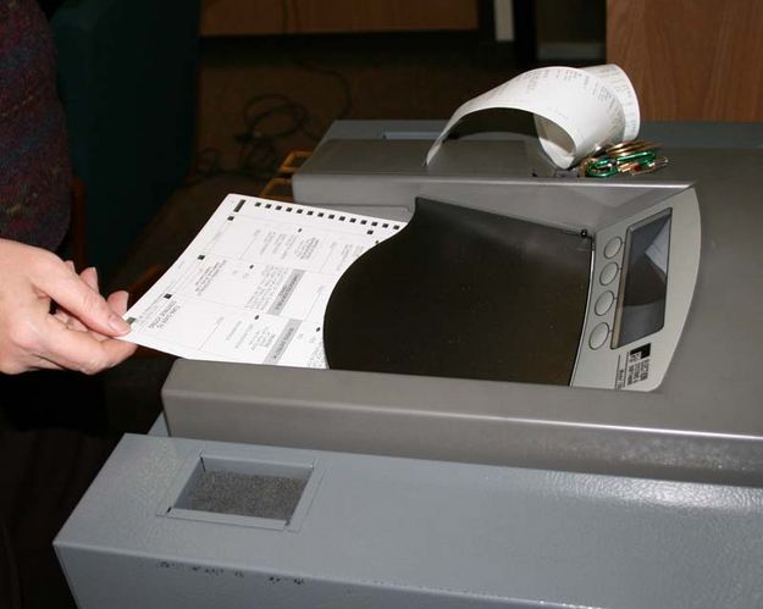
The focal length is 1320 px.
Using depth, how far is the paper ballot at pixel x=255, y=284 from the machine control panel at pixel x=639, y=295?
roughly 32.6 centimeters
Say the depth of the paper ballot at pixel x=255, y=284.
roughly 114.0 centimeters
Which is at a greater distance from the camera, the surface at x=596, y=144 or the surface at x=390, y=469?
the surface at x=596, y=144
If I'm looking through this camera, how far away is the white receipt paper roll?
roughly 115.8 centimeters
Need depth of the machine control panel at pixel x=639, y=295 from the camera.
roughly 109.8 centimeters
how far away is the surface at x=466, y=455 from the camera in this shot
roughly 96.3 centimeters
